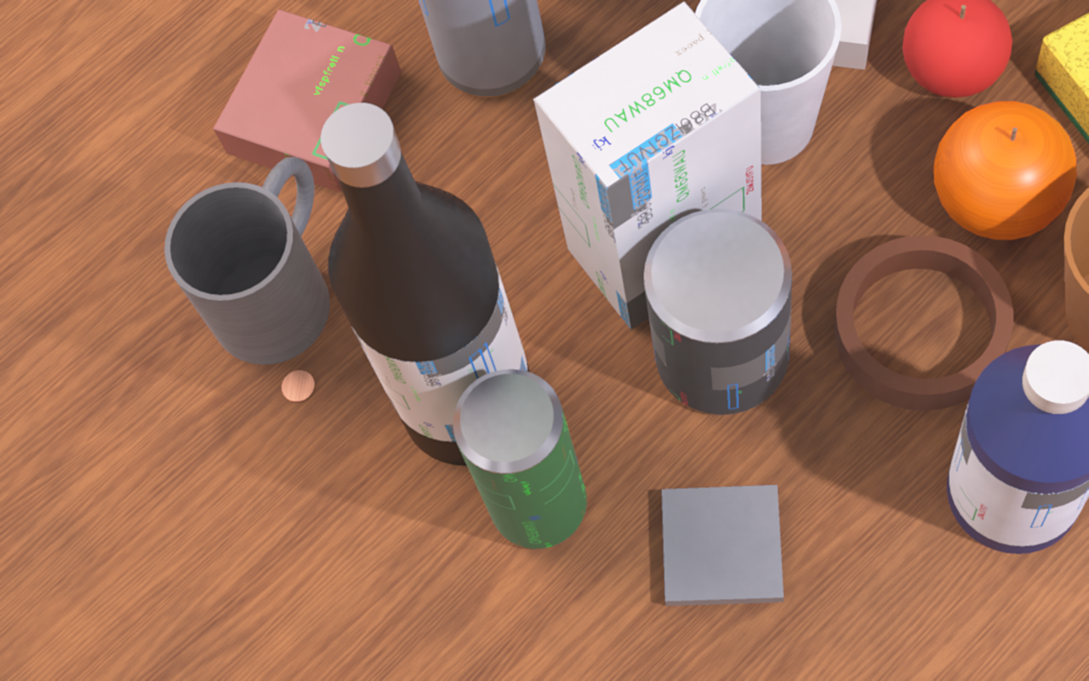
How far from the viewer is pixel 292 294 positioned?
3.218 feet

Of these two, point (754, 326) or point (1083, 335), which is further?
point (1083, 335)

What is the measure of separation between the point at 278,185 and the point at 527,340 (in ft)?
0.537

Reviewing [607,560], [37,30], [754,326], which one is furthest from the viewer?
[37,30]

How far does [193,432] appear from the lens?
1022 mm

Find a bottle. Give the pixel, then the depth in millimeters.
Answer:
(414, 281), 805 millimeters

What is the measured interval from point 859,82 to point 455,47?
0.238 meters

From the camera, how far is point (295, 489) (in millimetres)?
1001

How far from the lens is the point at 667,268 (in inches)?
35.71

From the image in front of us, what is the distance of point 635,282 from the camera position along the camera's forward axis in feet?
3.171

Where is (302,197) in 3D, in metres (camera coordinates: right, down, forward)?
(-0.138, -0.082, 1.034)

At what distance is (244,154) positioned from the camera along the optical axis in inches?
42.51

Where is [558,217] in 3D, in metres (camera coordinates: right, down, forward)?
(0.008, -0.071, 1.049)

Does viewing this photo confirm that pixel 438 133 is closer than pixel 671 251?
No

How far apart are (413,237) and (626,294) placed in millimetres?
209

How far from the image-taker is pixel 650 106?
0.876 m

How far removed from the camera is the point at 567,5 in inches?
43.53

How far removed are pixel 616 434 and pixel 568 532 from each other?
0.213 feet
